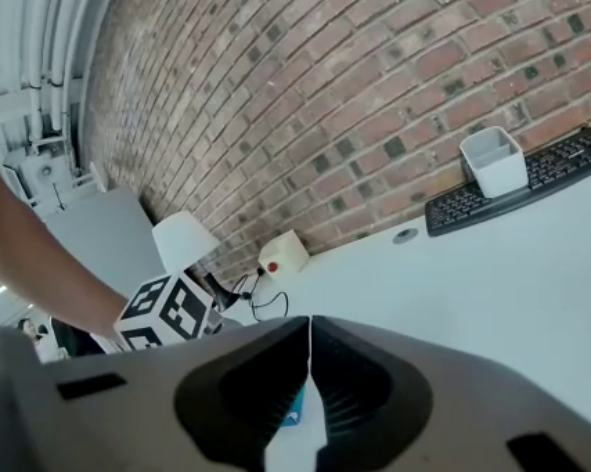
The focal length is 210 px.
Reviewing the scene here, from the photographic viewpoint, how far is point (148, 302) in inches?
7.21

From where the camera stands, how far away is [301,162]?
543 millimetres

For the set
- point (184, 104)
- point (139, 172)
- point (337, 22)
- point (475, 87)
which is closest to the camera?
point (475, 87)

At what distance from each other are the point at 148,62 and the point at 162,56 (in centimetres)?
12.0

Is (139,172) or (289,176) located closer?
(289,176)

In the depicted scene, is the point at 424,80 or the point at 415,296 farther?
the point at 424,80

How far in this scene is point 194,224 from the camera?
674 mm

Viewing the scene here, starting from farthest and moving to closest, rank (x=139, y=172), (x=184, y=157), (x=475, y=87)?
1. (x=139, y=172)
2. (x=184, y=157)
3. (x=475, y=87)

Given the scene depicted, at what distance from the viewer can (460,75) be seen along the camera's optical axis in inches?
10.58

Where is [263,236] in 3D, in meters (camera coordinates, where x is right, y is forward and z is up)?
(-0.115, 0.753, -0.001)

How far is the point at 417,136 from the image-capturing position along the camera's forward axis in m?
0.375

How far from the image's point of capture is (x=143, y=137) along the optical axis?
85.3 cm

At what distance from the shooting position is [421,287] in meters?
0.266

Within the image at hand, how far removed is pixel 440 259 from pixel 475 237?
0.068 meters

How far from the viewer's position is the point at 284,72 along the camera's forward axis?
0.435m

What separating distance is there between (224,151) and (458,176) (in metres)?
0.676

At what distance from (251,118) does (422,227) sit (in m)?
0.535

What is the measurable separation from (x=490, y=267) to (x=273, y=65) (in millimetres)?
618

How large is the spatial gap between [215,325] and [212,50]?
0.730 meters

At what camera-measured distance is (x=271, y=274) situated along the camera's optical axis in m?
0.646

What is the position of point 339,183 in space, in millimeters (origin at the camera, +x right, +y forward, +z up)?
(114, 519, 136)

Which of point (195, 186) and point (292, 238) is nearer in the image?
point (292, 238)

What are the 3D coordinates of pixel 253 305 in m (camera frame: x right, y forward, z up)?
(-0.123, 0.603, -0.204)
